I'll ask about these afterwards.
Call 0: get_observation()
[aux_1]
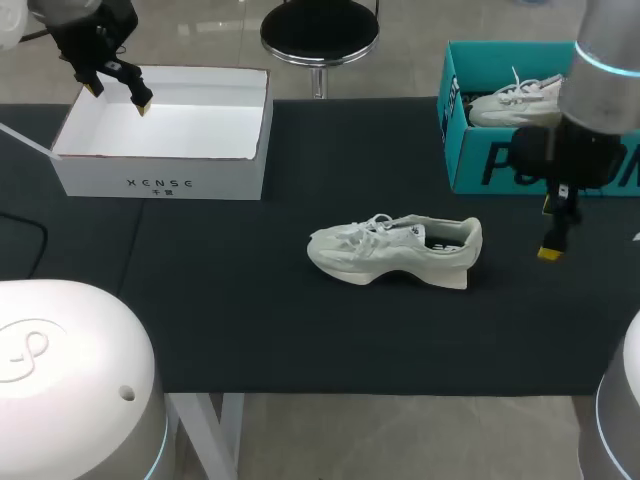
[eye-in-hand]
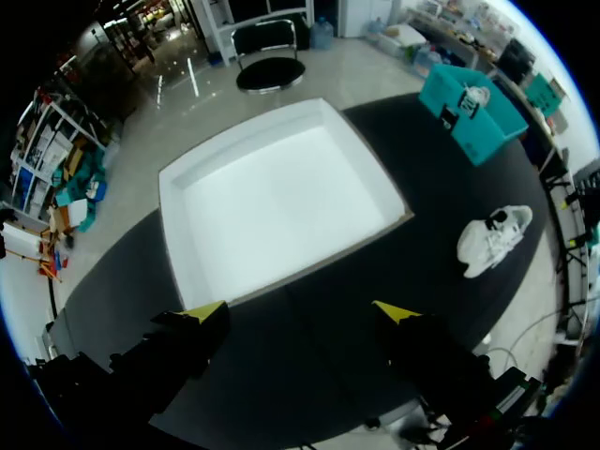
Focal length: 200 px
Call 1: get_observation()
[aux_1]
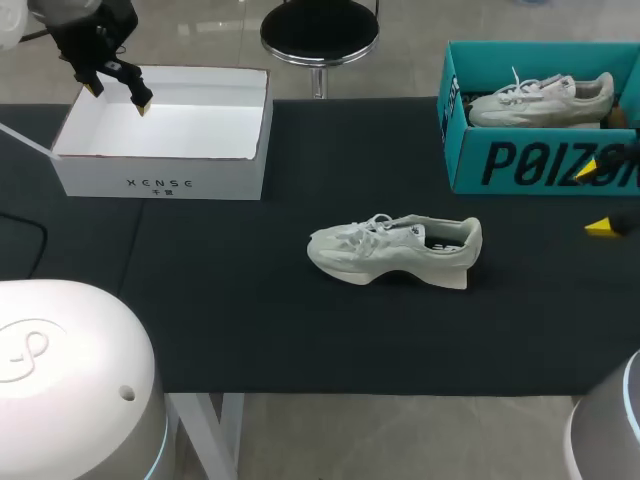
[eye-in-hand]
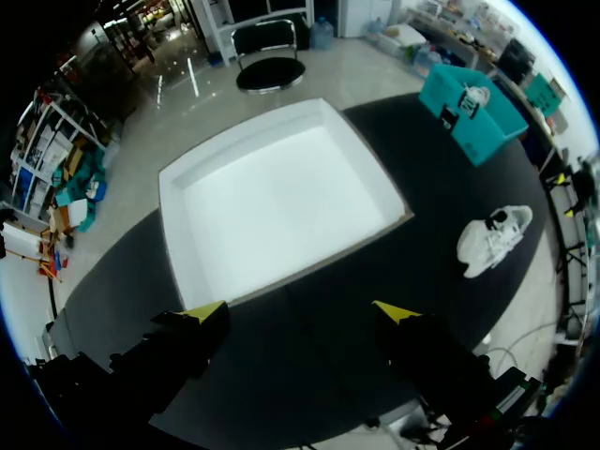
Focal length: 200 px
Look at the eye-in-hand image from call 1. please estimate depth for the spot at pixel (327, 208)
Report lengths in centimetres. 37.9 cm
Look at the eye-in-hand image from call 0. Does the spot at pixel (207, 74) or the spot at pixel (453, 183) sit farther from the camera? the spot at pixel (207, 74)
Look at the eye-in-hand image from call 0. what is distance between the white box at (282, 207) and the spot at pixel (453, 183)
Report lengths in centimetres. 42.1 cm
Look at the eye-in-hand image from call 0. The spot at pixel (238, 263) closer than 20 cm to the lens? no
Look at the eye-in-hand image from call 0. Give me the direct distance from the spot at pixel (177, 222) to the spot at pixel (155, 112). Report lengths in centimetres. 129.1 cm
